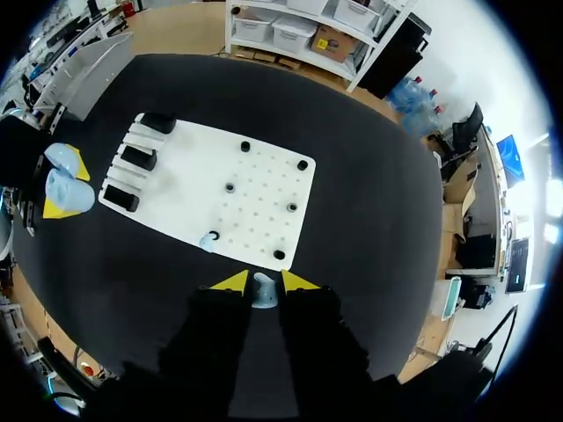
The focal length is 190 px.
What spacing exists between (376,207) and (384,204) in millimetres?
23

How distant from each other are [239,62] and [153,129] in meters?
0.21

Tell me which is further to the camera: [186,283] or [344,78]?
[344,78]

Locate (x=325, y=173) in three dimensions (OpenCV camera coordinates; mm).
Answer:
(79, -45, 259)

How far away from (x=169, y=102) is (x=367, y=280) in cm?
42.8

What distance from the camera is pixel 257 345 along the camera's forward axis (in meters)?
0.20

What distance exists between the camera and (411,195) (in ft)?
0.94

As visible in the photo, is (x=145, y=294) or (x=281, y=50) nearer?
(x=145, y=294)

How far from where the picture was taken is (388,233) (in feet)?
0.85

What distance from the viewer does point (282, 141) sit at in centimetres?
25.9

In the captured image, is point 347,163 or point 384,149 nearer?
point 347,163

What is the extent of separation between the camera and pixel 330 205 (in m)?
0.25

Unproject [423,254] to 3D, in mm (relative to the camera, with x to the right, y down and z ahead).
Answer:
(304, 99, 267)

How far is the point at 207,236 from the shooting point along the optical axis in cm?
18.5

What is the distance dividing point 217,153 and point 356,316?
12.27 inches

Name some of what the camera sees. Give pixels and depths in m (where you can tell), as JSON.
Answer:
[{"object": "small light blue earbud", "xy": [262, 294]}, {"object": "board", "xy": [265, 176], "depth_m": 0.238}]

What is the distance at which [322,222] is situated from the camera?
243 millimetres

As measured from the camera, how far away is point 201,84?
0.26 meters
